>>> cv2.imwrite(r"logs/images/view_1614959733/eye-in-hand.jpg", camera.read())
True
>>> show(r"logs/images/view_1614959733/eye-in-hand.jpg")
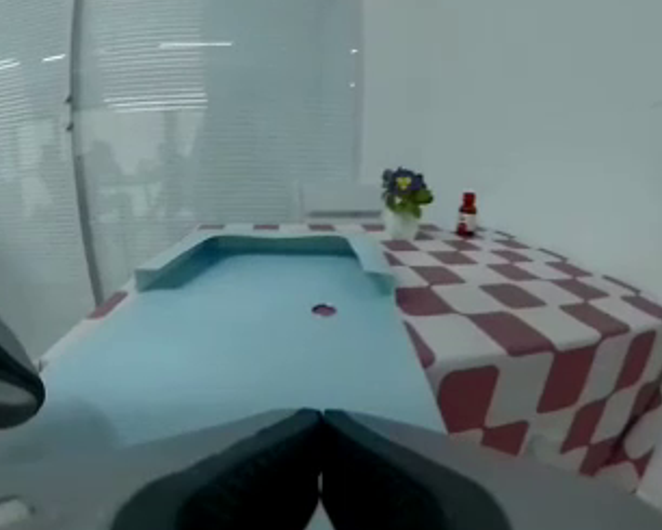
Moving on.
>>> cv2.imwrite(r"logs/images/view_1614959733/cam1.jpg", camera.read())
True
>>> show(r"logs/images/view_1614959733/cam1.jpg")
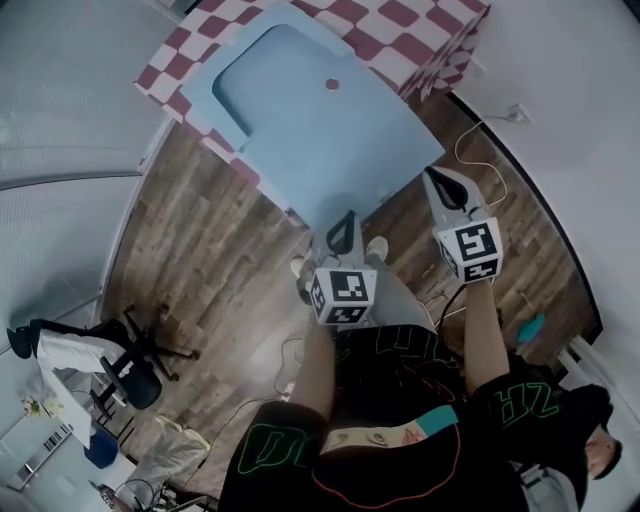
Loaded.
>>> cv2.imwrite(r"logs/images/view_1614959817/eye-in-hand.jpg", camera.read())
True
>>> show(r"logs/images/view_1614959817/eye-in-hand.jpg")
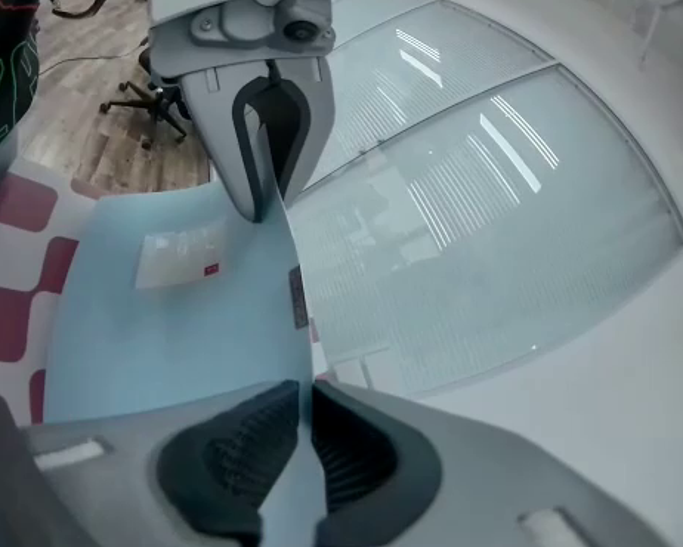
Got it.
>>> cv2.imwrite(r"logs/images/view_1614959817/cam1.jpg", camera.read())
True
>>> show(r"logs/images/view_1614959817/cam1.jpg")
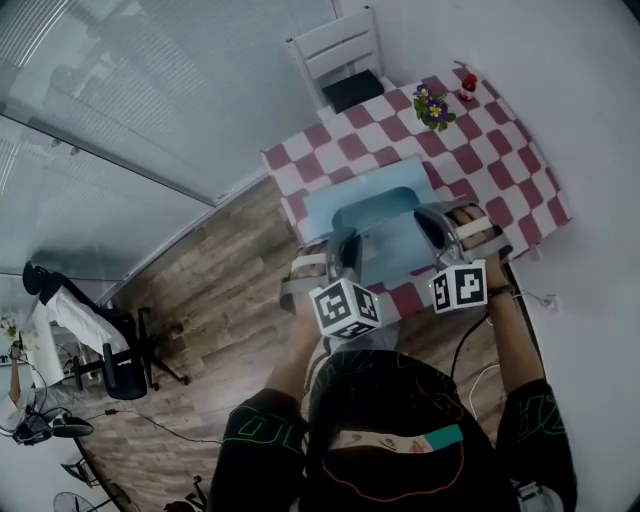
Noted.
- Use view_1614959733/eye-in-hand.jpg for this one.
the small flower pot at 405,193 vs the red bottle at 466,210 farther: red bottle
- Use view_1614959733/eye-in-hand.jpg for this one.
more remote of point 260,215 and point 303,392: point 260,215
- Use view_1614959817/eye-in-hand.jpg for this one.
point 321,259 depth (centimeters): 104.9
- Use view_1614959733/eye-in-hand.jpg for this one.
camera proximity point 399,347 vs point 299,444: point 299,444
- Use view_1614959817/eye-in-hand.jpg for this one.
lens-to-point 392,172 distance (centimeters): 99.0
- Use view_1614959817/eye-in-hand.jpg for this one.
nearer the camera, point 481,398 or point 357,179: point 481,398
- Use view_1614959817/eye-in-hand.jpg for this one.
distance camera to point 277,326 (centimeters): 12.9
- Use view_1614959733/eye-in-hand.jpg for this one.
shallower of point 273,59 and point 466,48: point 466,48
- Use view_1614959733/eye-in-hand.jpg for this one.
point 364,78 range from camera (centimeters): 112.1
